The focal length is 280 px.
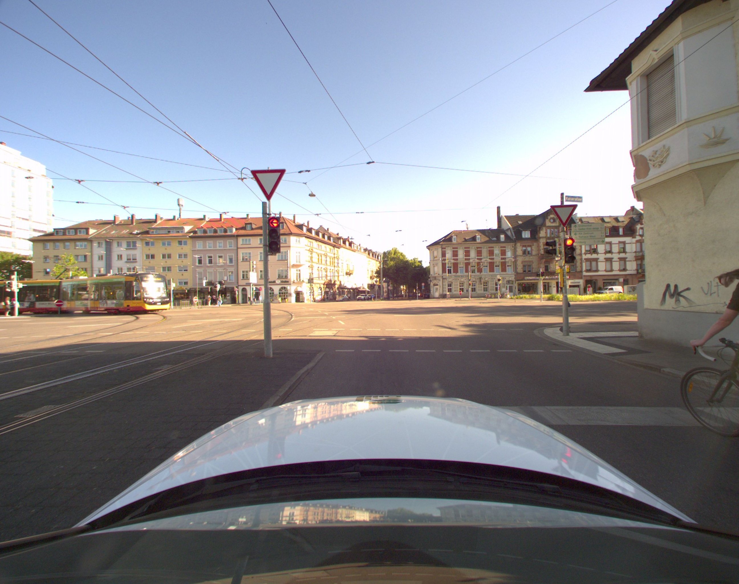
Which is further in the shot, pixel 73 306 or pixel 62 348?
pixel 73 306

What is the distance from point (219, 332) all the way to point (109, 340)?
3183mm

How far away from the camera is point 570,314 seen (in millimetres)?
15755

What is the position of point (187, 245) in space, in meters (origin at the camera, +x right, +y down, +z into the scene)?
(-39.58, -9.37, 58.44)

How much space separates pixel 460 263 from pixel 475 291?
21.7 feet

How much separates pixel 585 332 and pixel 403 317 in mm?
8101

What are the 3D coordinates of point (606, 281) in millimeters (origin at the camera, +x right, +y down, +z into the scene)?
(52090, -1866, 62174)

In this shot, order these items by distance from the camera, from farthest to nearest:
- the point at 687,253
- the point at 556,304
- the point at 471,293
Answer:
the point at 471,293 → the point at 556,304 → the point at 687,253

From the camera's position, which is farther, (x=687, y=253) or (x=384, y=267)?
(x=384, y=267)

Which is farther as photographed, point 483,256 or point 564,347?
point 483,256

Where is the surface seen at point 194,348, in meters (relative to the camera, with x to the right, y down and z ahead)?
(-4.87, 1.55, 7.45)

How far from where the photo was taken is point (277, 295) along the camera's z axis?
2274 inches

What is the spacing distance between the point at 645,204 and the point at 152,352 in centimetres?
1353

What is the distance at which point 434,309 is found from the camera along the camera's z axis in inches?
848

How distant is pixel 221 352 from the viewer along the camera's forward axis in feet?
22.5

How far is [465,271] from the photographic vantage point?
57419 mm

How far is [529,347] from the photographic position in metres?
7.31

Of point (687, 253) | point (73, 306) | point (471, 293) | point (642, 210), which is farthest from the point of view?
point (471, 293)

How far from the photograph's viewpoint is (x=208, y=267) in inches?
2299

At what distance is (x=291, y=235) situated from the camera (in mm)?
57996

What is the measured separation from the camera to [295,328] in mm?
11240

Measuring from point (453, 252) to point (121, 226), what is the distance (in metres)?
73.9

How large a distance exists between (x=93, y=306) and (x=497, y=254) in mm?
61213
